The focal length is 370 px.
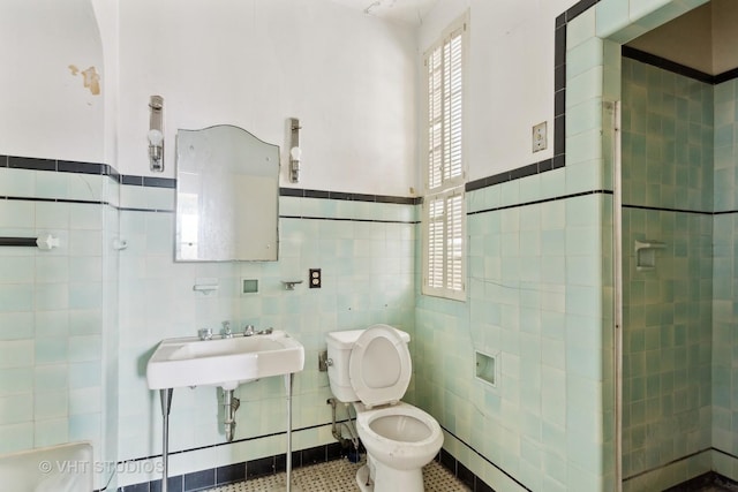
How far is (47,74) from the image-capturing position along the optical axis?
1.53 meters

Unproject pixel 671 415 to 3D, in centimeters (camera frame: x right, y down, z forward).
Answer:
(155, 87, 189)

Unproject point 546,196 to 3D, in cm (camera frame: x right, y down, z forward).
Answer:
(75, -21, 157)

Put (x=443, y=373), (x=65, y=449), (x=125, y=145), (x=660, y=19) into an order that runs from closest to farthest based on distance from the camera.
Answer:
1. (x=660, y=19)
2. (x=65, y=449)
3. (x=125, y=145)
4. (x=443, y=373)

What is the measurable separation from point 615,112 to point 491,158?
590 millimetres

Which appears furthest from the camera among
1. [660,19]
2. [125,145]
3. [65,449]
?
[125,145]

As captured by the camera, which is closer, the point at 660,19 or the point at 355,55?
the point at 660,19

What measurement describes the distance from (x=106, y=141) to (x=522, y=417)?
2312 millimetres

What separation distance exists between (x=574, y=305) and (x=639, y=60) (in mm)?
1297

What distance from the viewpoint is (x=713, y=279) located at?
202cm

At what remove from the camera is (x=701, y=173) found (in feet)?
6.52

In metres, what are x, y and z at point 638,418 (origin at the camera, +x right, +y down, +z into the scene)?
(1.31, 0.84, 1.79)

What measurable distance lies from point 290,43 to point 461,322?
1956 mm

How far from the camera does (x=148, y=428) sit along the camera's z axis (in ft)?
6.24

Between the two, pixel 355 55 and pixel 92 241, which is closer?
pixel 92 241

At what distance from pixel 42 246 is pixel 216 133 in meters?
0.96

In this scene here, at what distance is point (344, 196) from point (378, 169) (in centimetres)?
32

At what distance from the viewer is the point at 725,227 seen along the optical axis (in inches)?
77.9

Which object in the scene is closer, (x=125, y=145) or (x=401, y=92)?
(x=125, y=145)

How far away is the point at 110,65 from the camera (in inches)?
71.2

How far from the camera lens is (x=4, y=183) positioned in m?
1.50

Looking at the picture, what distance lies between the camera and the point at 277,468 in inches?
85.4

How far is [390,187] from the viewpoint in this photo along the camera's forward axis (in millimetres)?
2518
